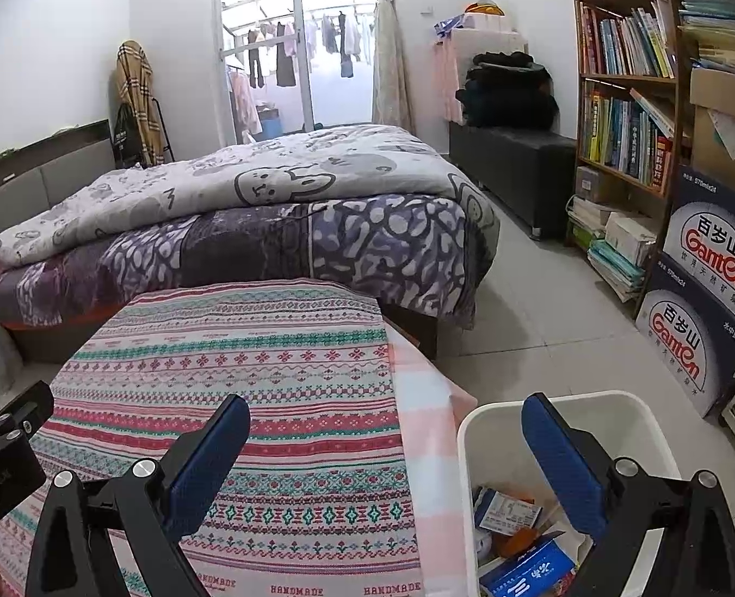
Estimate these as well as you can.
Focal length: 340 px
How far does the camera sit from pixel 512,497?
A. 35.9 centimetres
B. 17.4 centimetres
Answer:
A.
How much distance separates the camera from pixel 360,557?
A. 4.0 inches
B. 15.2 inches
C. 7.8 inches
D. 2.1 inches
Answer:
C.
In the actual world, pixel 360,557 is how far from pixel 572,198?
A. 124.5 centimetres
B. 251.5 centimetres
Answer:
A.
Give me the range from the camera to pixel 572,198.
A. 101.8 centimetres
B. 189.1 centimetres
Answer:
A.
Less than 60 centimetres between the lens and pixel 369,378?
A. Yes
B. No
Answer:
A.
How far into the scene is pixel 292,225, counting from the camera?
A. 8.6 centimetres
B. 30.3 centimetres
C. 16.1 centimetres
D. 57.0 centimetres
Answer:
D.
